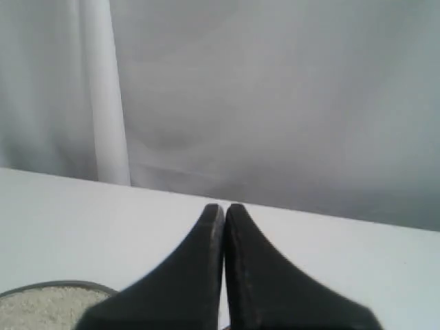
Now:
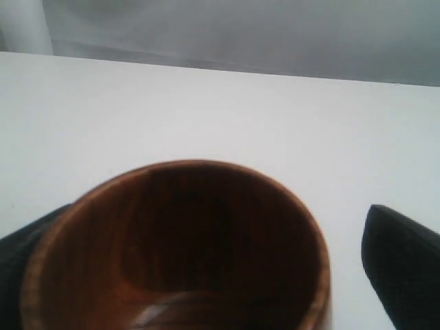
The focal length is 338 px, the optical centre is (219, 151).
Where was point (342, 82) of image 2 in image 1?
[336, 222]
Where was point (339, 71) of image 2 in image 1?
[338, 202]
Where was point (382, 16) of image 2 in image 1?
[364, 169]
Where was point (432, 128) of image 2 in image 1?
[390, 268]
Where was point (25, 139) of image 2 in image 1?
[136, 269]
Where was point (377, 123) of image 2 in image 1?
[354, 262]
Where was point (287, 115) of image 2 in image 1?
[296, 253]
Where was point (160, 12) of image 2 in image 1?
[207, 154]
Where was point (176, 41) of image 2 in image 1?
[217, 172]
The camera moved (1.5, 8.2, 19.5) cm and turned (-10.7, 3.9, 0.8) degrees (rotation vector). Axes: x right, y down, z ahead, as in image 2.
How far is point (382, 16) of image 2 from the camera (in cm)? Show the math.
Same point in image 1: (364, 169)
Lens distortion: small
Without the rotation = (364, 169) rotated by (10.7, -3.9, -0.8) degrees = (338, 104)
Shift in y = 104 - 16 = 88 px
Pixels from centre = 104 - 151 = -47 px
Depth = (focal length * move down - pixels from centre * move ahead) / shift = (338 * 8.2 - (-47) * 19.5) / 88 = (2771.6 - (-916.5)) / 88 = 3688.1 / 88 = 41.9 cm
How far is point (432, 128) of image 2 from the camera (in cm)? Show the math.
Same point in image 1: (390, 268)
Lens distortion: small
Without the rotation = (390, 268) rotated by (10.7, -3.9, -0.8) degrees = (356, 196)
Shift in x = 356 - 432 = -76 px
Pixels from centre = 356 - 219 = 137 px
Depth = (focal length * move right - pixels from centre * move ahead) / shift = (338 * 1.5 - 137 * 19.5) / (-76) = (507 - 2671.5) / (-76) = -2164.5 / (-76) = 28.5 cm
